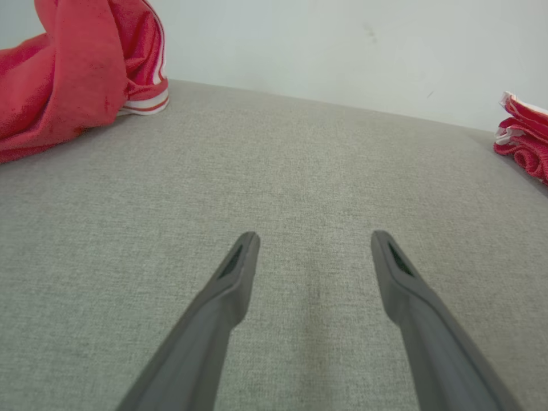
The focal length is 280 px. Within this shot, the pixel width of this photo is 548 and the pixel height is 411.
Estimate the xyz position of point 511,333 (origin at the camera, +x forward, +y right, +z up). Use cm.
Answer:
(14.4, 13.4, -7.3)

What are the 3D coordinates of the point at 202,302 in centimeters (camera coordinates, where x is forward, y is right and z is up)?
(7.5, -1.8, -2.5)

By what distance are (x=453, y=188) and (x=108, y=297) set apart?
259 mm

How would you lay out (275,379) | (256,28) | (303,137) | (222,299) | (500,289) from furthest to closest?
(256,28) > (303,137) > (500,289) > (275,379) > (222,299)

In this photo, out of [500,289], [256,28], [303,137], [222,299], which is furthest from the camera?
[256,28]

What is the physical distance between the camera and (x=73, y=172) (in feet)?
0.696

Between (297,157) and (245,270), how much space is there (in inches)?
6.67

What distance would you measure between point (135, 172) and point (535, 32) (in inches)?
27.49

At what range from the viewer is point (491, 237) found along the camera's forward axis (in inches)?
7.53

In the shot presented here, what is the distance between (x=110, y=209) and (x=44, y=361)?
87 millimetres

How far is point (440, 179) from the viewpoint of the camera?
23.9 centimetres

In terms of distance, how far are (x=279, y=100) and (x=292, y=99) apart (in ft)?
0.063

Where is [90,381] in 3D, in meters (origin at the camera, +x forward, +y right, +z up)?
(0.124, -0.076, -0.073)

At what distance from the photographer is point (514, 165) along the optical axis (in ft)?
0.919

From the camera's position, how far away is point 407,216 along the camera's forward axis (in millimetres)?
199

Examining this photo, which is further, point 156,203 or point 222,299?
point 156,203

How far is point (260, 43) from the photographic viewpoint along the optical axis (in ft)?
1.632

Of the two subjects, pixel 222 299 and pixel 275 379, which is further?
pixel 275 379

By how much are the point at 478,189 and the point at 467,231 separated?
0.221ft

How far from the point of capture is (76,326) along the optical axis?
0.137 meters

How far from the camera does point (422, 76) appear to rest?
515mm

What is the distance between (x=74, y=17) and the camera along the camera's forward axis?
20.5 cm

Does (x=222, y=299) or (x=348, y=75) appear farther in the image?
(x=348, y=75)
